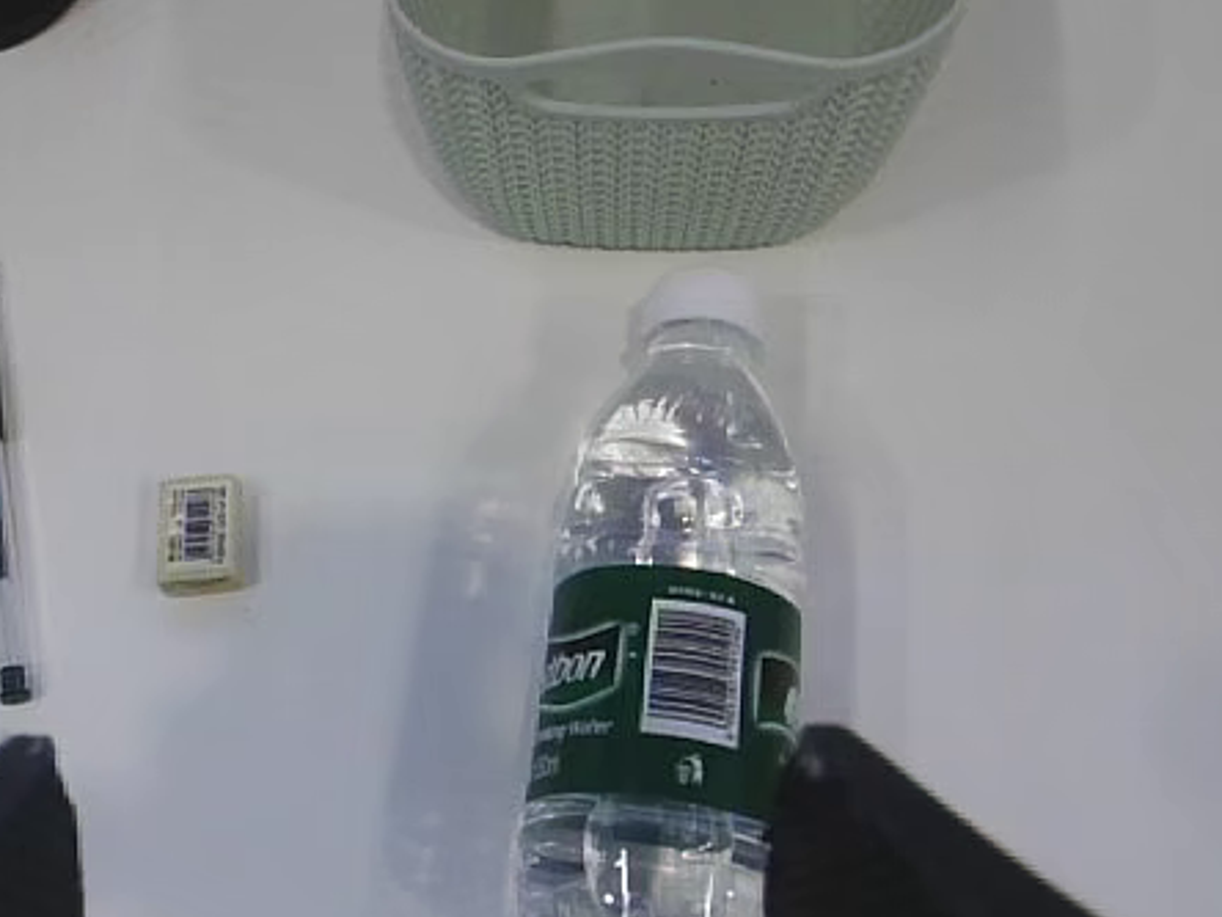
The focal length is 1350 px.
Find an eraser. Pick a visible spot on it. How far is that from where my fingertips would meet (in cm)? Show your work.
Where the fingertips would meet: pixel (414, 771), depth ≈ 12.1 cm
Eraser: pixel (199, 535), depth ≈ 37.4 cm
Forward = object depth - fingertip depth = 37.4 - 12.1 = 25.3 cm
Right of the fingertips ≈ -6.2 cm
Down from the fingertips ≈ -1.2 cm
Total distance = sqrt(forward^2 + right^2 + down^2) = sqrt(25.3^2 + (-6.2)^2 + (-1.2)^2) = 26.1 cm
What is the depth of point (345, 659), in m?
0.366
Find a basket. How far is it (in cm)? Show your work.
Pixel: (670, 152)
Edges: (400, 66), (937, 66)
Size in pixels = 937 - 400 = 537 px
Physical size ≈ 13.4 cm
Distance from the camera = focal length * physical size / size in pixels = 1350 * 13.4 / 537 = 33.7 cm
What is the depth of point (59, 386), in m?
0.415
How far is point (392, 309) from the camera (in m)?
0.415
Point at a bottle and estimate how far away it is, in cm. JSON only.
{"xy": [675, 623], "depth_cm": 30.0}
